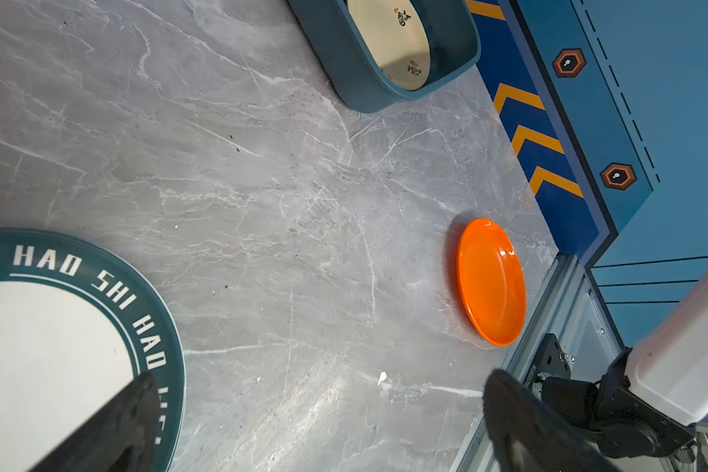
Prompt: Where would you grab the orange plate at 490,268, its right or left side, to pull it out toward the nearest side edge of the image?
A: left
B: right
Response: B

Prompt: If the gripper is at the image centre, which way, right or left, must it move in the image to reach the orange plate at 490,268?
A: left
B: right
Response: B

